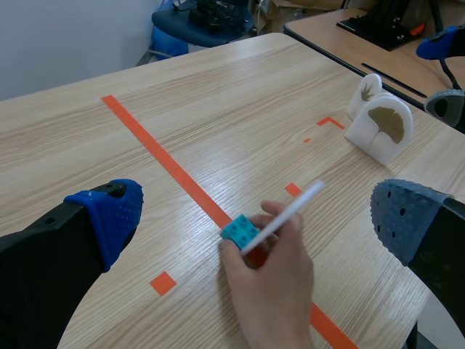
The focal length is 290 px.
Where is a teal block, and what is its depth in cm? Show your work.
Pixel: (238, 230)
Edges: (230, 223), (249, 242)
Size in the image = sqrt((249 - 230)**2 + (242 - 223)**2) = 27 px
Actual size ~ 3.0 cm
Distance from the camera = focal length * actual size / size in the image = 290 * 3.0 / 27 = 32.2 cm
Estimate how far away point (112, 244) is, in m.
0.10
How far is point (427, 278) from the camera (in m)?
0.09
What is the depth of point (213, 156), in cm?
42.9
